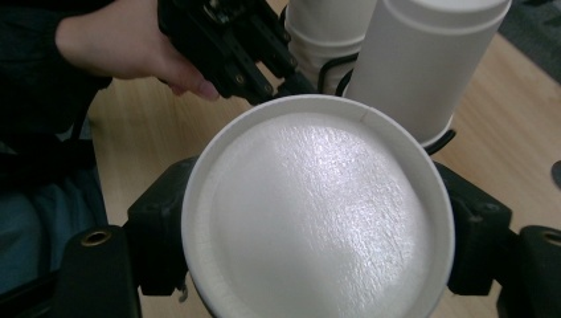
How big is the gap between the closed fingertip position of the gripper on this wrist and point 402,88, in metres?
0.12

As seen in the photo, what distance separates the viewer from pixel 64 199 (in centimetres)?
35.5

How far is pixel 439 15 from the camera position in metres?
0.15

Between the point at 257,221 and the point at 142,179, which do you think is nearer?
the point at 257,221

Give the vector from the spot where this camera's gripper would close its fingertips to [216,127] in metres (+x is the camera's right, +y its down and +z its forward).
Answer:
(-0.095, -0.049, 0.280)

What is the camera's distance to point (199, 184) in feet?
0.25

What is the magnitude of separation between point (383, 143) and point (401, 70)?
0.12 m

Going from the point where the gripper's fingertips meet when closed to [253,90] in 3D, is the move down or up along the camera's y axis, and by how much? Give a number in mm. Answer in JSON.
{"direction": "up", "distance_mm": 55}

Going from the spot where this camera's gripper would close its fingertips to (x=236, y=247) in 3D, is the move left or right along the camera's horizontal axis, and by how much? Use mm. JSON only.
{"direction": "left", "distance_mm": 20}

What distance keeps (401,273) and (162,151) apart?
36.8cm

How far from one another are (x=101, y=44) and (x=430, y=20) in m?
0.24

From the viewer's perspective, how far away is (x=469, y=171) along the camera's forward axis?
0.34 meters

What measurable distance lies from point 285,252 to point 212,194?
2.4 cm

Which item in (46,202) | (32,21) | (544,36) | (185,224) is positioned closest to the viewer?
(185,224)

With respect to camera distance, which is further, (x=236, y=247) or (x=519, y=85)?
(x=519, y=85)

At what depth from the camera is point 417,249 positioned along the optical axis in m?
0.07

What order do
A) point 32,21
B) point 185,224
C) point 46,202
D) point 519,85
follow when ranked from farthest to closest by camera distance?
point 519,85 → point 46,202 → point 32,21 → point 185,224

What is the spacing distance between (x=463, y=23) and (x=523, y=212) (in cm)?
27.0

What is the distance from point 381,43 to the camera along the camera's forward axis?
0.598 feet

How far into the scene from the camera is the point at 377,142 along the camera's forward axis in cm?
8.2

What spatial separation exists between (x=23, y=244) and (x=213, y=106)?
0.849 ft

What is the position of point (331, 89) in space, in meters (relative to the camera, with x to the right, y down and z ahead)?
(0.053, -0.071, 0.295)

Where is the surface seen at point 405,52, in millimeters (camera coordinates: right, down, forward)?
(76, -64, 173)

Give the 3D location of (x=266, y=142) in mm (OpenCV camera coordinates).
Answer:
(-4, -5, 82)

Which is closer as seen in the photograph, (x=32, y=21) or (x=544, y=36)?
(x=32, y=21)

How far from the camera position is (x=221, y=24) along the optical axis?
188mm

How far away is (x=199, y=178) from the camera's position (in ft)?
0.24
